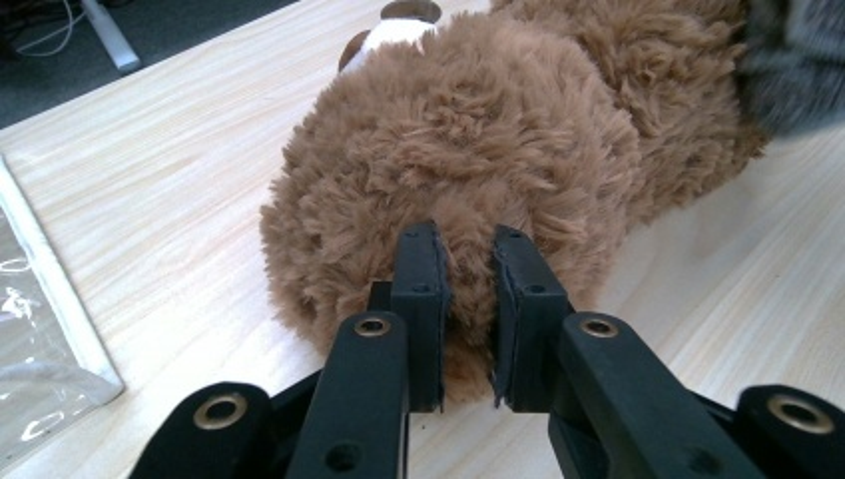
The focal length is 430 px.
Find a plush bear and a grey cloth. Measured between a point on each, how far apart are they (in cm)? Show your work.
Plush bear: pixel (547, 122), depth ≈ 12.0 cm
Grey cloth: pixel (794, 62), depth ≈ 16.7 cm
Offset across the image ≈ 11.6 cm
Depth offset = 16.7 − 12.0 = 4.7 cm
Straight-line distance = √(offset across the image² + depth offset²) = √(11.6² + 4.7²) = 12.5 cm
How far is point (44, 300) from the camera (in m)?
0.209
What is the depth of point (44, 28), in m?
1.532
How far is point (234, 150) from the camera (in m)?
0.267
